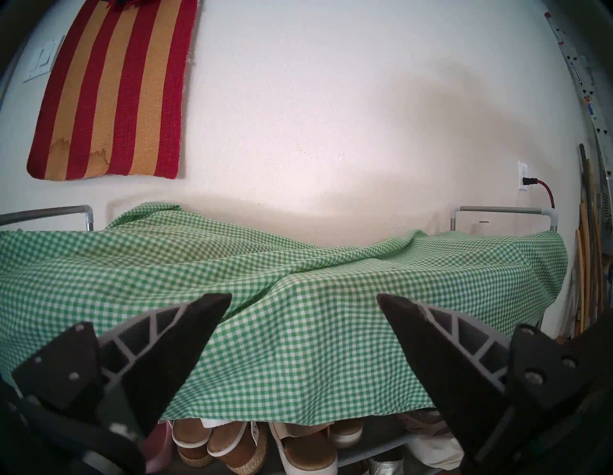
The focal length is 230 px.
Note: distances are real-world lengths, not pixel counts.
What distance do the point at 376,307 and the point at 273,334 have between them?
0.094 metres

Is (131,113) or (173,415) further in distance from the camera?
(131,113)

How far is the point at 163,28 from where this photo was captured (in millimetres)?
403

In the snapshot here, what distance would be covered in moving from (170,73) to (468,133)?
32.69 inches

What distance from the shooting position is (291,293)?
7.37 inches

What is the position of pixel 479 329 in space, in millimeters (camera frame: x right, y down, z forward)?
(57, 30, 67)

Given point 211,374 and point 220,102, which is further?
point 220,102

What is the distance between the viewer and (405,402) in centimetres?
22.4

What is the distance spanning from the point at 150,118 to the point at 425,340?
56.8 cm

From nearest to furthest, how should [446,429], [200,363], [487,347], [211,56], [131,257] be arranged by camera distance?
1. [487,347]
2. [200,363]
3. [131,257]
4. [446,429]
5. [211,56]

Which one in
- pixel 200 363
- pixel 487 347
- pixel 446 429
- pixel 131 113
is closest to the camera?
pixel 487 347

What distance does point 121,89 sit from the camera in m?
0.400

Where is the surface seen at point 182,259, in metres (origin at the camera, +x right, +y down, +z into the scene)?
(-0.120, 0.023, 0.222)

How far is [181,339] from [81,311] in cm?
13.1

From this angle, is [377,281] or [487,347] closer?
[487,347]

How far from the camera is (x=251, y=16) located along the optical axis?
46.0 centimetres

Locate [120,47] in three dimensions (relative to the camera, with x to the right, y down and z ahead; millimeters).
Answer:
(-403, -413, 381)

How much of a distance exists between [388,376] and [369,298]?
0.282 ft

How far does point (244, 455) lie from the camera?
0.242 meters

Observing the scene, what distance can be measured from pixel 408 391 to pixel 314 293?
0.160 metres

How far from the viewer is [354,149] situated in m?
0.555

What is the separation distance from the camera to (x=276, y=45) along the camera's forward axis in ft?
1.586

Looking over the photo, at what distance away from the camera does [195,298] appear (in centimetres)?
17.2
